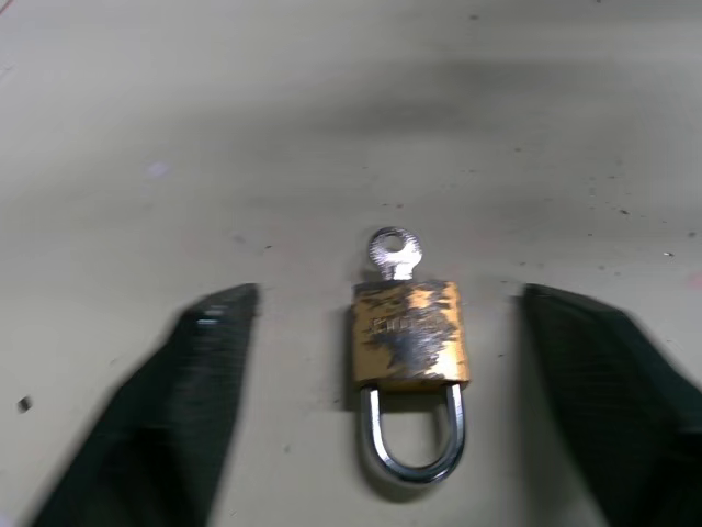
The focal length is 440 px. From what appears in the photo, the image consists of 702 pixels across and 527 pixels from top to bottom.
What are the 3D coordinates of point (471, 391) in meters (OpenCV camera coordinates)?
(0.024, 0.026, 0.087)

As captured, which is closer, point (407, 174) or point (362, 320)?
point (362, 320)

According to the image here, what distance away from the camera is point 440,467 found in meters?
0.077

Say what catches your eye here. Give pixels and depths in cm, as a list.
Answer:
- key [394,251]: 10.4 cm
- small brass padlock [409,335]: 8.6 cm

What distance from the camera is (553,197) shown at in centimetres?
11.2

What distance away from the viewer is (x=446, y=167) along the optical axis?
11.8cm

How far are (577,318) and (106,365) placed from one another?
0.096m

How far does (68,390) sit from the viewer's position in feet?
0.295

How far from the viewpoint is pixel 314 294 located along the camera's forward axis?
0.100 metres

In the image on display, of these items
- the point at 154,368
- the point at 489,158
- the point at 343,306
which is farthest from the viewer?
the point at 489,158

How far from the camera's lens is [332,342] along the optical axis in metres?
0.094

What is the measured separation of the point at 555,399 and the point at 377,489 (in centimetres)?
3.9

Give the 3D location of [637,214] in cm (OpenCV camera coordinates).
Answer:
(7.2, -1.3, 10.8)

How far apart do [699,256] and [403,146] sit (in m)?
0.078

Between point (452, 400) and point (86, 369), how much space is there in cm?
7.8

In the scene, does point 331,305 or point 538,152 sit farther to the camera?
point 538,152

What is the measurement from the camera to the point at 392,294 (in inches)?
3.58

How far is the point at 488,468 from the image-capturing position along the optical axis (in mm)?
80
